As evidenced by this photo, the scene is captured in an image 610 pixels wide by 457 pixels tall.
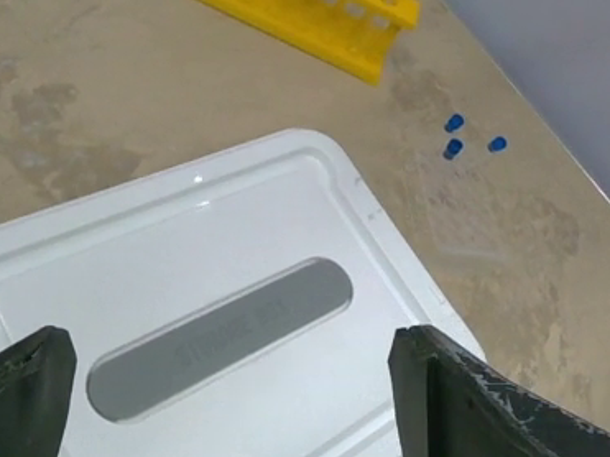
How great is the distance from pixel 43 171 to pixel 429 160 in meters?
0.387

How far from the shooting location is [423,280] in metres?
0.451

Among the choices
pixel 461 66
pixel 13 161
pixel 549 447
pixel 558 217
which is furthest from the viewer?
pixel 461 66

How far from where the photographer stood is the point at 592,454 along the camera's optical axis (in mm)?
84

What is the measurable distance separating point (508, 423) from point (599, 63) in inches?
32.88

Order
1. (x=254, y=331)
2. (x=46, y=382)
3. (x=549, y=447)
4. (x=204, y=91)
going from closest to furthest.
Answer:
(x=549, y=447) → (x=46, y=382) → (x=254, y=331) → (x=204, y=91)

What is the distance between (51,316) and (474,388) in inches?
11.09

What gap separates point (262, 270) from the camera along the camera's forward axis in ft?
1.330

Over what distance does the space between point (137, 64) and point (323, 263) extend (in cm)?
32.9

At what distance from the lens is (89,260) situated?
0.367 m

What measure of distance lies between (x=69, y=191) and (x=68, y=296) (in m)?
0.224

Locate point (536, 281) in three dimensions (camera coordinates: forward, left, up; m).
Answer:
(0.717, -0.231, -0.054)

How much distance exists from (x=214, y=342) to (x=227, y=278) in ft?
0.130

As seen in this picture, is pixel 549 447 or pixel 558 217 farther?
pixel 558 217

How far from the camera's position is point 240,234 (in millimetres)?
412

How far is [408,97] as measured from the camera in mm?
779

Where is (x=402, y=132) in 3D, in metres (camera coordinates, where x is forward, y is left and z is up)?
(0.747, -0.101, 0.101)

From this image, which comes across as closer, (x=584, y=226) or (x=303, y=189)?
(x=303, y=189)

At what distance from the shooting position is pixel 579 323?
711 millimetres

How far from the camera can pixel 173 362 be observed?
35.7 cm

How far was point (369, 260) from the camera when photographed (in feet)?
1.445

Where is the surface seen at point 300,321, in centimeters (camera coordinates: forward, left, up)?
(39.8, 0.3, -5.2)

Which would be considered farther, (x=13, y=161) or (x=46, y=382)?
(x=13, y=161)
